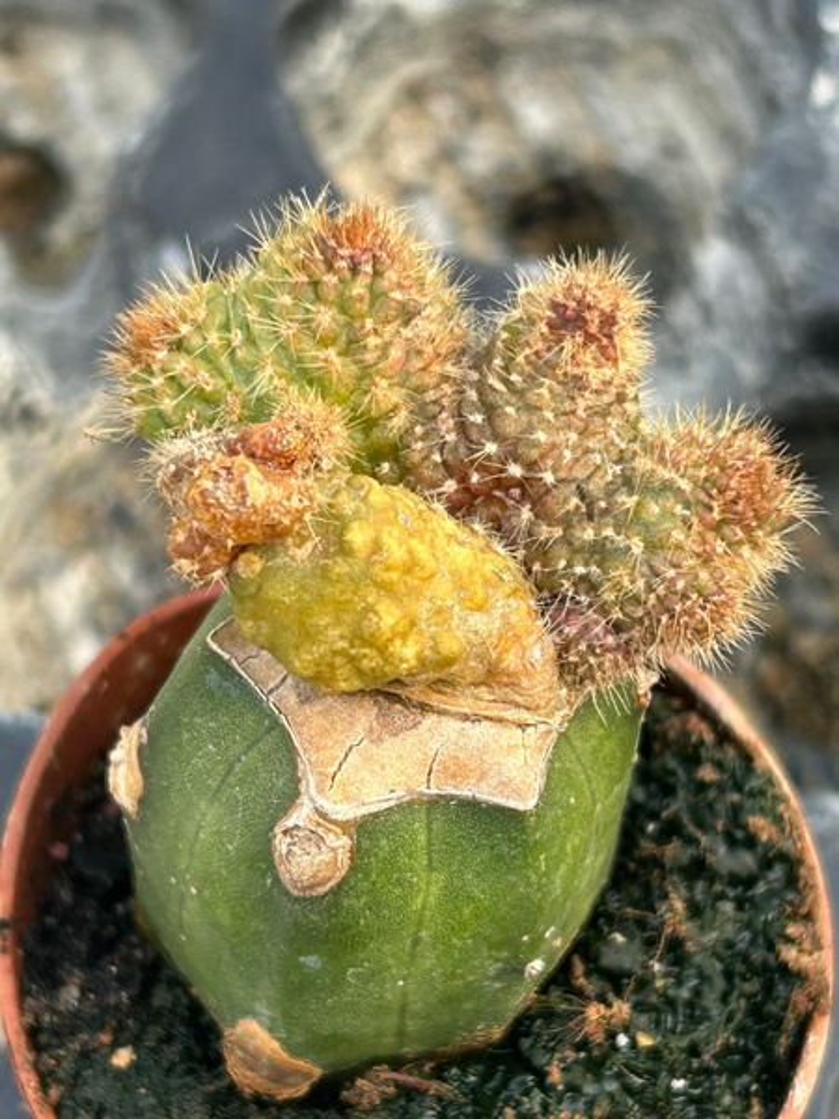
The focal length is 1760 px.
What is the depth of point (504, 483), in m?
0.147
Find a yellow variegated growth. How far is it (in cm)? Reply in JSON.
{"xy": [394, 601], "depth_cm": 13.3}
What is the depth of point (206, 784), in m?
0.148
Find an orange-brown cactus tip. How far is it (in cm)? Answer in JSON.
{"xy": [584, 316], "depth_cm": 14.2}
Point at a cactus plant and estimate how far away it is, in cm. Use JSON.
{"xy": [407, 625], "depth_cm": 13.4}
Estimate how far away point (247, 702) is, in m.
0.147
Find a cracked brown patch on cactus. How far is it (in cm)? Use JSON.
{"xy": [265, 1063], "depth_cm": 15.9}
